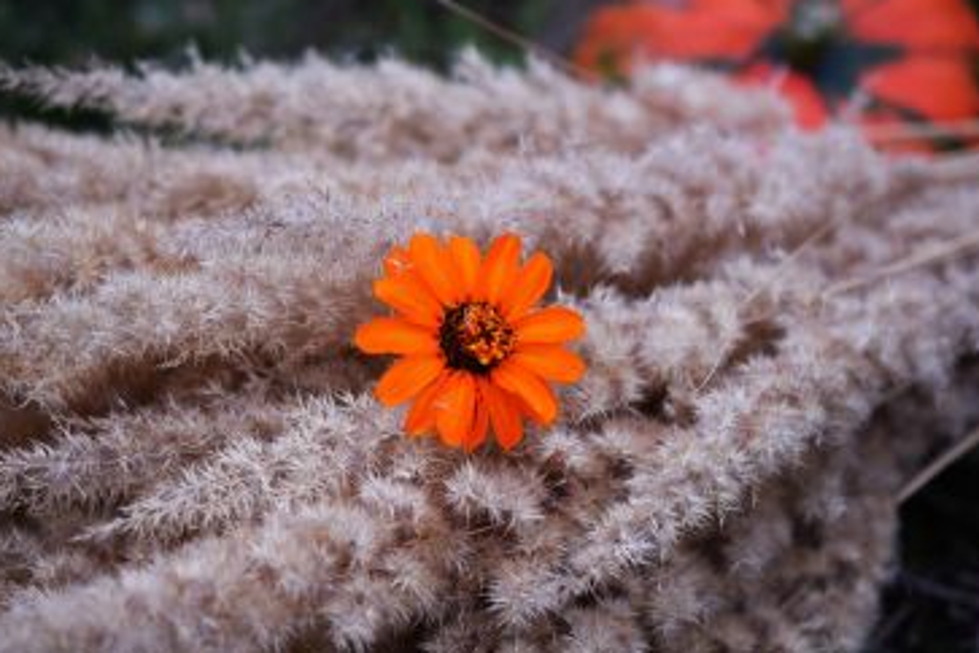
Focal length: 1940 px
Question: How far into the scene is the flower petal at pixel (x=395, y=338), counting from the camera?
Answer: 46cm

Question: Is the orange flower small enough across to fit a 9.4cm opening?
Answer: yes

Question: Estimate the actual length of the flower petal at pixel (x=395, y=338).
Answer: 2cm

Question: How far into the scene is the orange flower, counting from the camera?
Answer: 46cm

